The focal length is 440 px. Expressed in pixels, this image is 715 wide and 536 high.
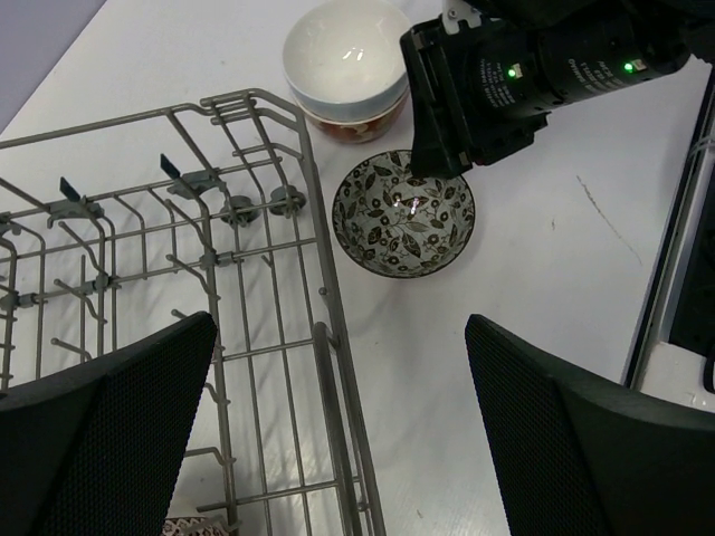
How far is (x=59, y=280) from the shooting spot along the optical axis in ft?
1.352

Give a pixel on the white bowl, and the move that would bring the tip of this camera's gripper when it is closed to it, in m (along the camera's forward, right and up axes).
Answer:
(346, 51), offset (0.283, -0.003, 0.235)

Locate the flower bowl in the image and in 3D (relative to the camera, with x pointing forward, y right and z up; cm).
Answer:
(406, 213), at (40.7, 4.7, 5.3)

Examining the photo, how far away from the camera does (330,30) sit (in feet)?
1.345

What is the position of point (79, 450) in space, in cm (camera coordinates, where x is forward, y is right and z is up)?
(7.8, -5.0, -3.3)

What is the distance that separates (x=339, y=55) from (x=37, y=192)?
35.6cm

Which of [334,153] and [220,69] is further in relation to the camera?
[220,69]

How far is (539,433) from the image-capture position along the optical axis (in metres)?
0.091

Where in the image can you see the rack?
(313, 257)

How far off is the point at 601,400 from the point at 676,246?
15.39 inches

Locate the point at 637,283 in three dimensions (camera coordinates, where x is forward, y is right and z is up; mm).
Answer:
(377, 245, -11)

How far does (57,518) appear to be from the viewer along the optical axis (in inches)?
2.97

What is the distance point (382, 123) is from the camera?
0.401 meters

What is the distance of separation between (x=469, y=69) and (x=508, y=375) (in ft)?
0.706

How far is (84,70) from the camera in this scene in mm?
520

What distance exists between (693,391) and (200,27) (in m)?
0.625

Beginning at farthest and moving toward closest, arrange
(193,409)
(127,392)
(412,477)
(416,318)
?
1. (416,318)
2. (412,477)
3. (193,409)
4. (127,392)

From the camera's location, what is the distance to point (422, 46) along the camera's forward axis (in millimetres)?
266

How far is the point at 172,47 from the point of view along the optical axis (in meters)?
0.519

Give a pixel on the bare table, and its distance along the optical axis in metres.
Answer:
[536,290], 0.383 metres

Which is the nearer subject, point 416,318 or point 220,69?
point 416,318
